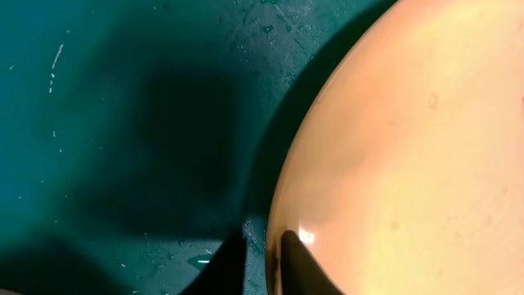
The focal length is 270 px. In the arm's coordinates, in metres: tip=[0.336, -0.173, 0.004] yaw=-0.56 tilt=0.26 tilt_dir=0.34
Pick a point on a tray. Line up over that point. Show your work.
Tray: pixel (123, 123)
Where the gripper would land: (258, 232)
Gap right in the image: about -0.043 m
Gap up in the image: about 0.043 m
Image right, in the arm's axes = (cos(yaw), sin(yaw)) = (cos(-0.56), sin(-0.56)) = (0.847, -0.531)
Image up, in the arm's axes = (-sin(yaw), cos(yaw)) = (0.531, 0.847)
Move = gap right * image right + gap up * image up = -0.043 * (0.847, -0.531) + 0.043 * (0.531, 0.847) = (-0.014, 0.059) m
Goal = tip + move = (0.336, -0.173) + (-0.014, 0.059) = (0.322, -0.114) m
Distance to move = sqrt((-0.014)^2 + 0.059^2) = 0.061 m
Already lined up (within 0.02 m)? 0.061 >= 0.02, so no
